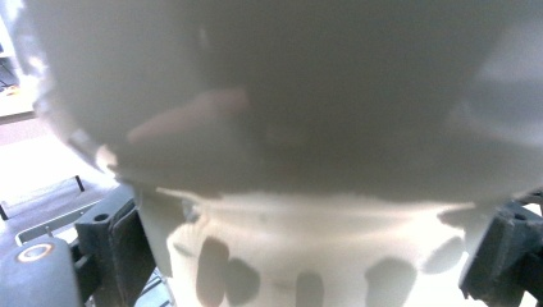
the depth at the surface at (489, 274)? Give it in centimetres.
Approx. 6.8 cm.

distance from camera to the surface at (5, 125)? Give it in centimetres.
Approx. 114.6 cm.

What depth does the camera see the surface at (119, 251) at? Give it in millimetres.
Approx. 67 mm.

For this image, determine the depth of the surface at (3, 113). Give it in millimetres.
Approx. 1101 mm.

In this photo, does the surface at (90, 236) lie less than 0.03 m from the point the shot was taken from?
No.

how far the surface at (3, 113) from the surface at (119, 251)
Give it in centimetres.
Approx. 147.2 cm.

